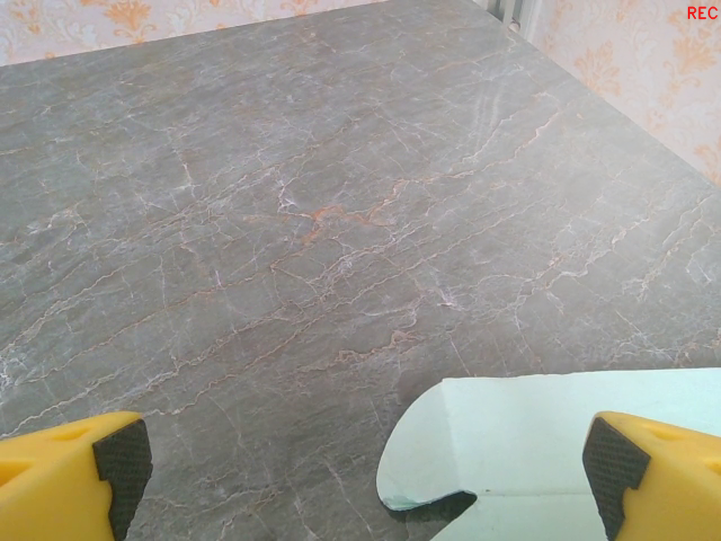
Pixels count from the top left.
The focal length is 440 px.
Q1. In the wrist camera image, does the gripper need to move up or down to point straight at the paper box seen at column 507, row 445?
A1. down

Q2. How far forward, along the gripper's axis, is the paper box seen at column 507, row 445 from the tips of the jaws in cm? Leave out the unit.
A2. 3.9

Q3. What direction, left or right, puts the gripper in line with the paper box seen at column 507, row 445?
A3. right

